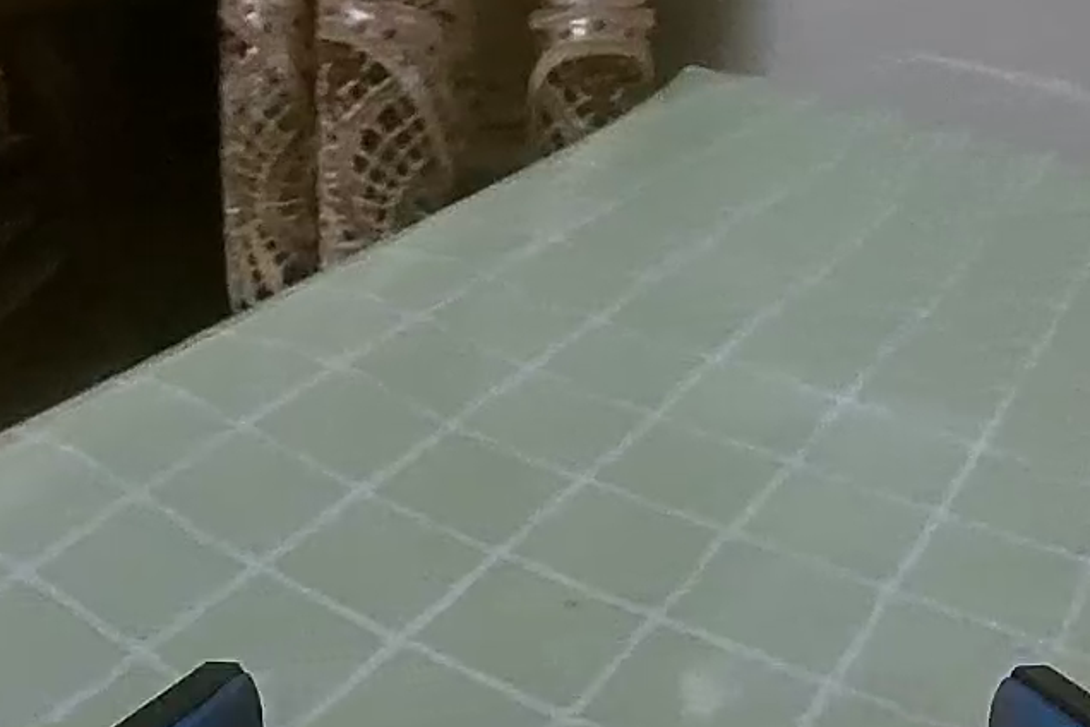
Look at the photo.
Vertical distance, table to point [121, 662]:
0.0 cm
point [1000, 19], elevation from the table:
4.1 cm
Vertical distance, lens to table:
15.6 cm
